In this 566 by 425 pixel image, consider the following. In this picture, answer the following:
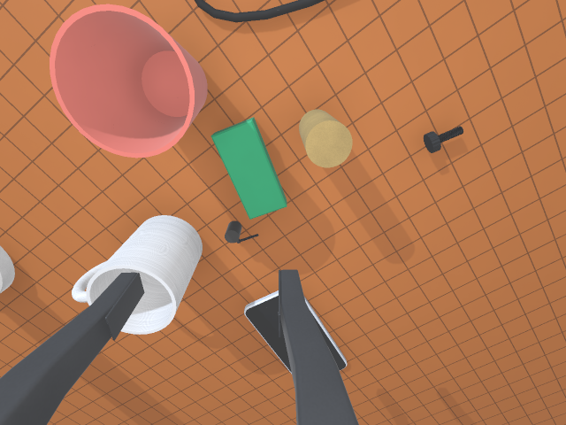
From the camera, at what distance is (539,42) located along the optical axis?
9.94 inches

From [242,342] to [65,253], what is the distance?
0.24m

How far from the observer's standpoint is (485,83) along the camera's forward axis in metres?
0.27

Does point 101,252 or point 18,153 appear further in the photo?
point 101,252

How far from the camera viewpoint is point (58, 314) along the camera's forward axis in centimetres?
37.2

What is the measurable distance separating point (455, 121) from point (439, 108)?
22 mm

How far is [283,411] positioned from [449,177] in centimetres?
41.4

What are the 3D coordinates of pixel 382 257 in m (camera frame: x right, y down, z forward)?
(0.115, 0.052, 0.342)

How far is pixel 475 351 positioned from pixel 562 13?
0.39 m

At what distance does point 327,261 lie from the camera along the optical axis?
343 mm

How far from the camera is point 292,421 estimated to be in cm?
46.7

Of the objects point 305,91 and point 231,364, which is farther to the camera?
point 231,364

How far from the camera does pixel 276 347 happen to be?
389 millimetres

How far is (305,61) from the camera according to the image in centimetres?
25.7

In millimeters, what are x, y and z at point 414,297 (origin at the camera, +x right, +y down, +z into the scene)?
(163, 105, 366)

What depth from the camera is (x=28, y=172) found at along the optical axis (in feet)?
0.97

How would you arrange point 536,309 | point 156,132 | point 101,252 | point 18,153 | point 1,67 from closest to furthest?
1. point 156,132
2. point 1,67
3. point 18,153
4. point 101,252
5. point 536,309

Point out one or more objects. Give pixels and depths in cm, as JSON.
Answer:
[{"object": "mug", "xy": [156, 256], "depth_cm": 25.2}, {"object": "bolt", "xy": [247, 238], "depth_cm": 32.6}, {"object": "block", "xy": [250, 168], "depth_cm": 27.4}, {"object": "cylinder", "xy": [325, 138], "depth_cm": 20.6}, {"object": "cup", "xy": [125, 81], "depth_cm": 23.7}]
